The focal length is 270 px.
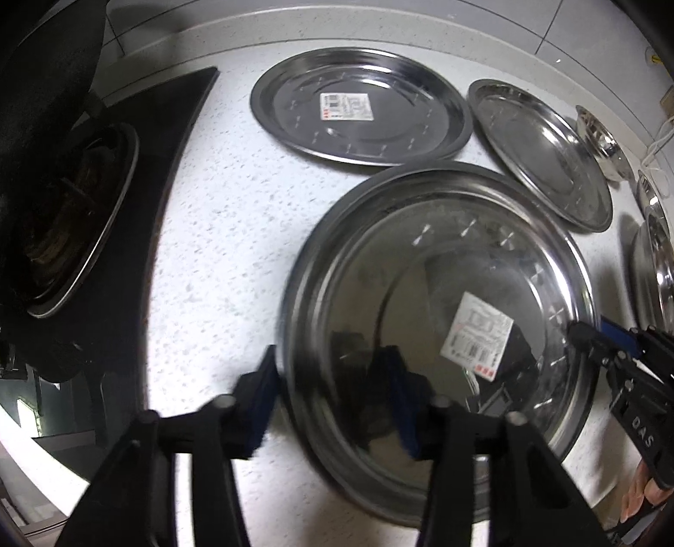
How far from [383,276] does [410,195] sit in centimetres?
4.6

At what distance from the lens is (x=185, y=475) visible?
0.325ft

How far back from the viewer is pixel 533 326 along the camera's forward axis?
126mm

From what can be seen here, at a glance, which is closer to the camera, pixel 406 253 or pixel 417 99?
pixel 406 253

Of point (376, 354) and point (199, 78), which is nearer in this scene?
point (376, 354)

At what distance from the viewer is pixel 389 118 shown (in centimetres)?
17.5

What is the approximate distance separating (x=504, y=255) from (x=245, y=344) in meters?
0.156

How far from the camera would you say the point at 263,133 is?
0.166m

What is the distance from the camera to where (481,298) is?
13.0 centimetres

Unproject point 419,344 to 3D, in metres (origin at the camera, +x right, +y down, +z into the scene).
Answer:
(0.041, 0.035, 0.123)

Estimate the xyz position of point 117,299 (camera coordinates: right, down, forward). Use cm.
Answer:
(-14.1, 1.6, 12.5)

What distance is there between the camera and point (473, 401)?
11.3cm

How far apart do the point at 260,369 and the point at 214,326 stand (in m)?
0.049

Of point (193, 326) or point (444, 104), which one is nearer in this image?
point (193, 326)

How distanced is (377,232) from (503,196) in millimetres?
84

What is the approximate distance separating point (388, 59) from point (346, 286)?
22.1 cm

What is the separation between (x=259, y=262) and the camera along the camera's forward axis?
0.454 ft

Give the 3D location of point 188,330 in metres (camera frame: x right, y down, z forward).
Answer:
(-0.081, 0.031, 0.126)

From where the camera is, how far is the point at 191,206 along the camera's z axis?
0.485 feet

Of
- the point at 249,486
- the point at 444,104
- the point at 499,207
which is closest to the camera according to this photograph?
the point at 249,486

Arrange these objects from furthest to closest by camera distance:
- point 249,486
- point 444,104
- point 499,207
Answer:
point 444,104 > point 499,207 > point 249,486

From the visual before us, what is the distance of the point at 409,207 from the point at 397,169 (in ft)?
0.070

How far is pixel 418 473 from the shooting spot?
0.097 meters
